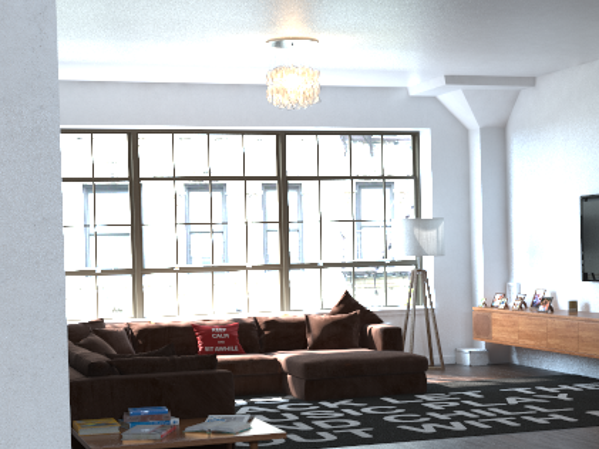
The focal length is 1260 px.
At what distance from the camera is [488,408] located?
9837 mm

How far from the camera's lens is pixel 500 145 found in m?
13.5

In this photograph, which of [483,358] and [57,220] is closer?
[57,220]

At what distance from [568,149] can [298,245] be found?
10.1 ft

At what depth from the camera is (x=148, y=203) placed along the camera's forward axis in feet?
42.8

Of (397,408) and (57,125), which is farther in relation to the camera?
(397,408)

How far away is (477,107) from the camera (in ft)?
43.4

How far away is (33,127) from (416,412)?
815 centimetres

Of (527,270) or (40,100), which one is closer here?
(40,100)

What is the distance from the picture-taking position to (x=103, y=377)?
784 cm

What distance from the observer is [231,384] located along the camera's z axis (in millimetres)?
7994

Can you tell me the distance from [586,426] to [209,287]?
545cm

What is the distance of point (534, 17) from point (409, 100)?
418cm

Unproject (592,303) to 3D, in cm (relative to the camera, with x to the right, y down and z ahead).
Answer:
(279, 75, 1183)

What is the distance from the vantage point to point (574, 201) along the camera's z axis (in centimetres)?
1214

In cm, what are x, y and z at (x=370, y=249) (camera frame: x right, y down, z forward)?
(78, 27, 1375)

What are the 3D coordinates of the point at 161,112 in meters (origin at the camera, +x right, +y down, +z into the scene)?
(-1.37, -1.11, 12.76)

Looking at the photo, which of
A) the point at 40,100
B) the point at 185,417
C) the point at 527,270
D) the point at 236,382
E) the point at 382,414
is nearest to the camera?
the point at 40,100

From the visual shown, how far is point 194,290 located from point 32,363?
1140 cm

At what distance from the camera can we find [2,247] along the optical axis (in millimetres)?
1832

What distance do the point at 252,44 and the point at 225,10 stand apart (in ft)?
5.01

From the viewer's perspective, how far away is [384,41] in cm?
1044

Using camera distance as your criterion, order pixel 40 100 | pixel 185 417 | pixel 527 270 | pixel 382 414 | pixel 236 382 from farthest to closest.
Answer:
1. pixel 527 270
2. pixel 236 382
3. pixel 382 414
4. pixel 185 417
5. pixel 40 100
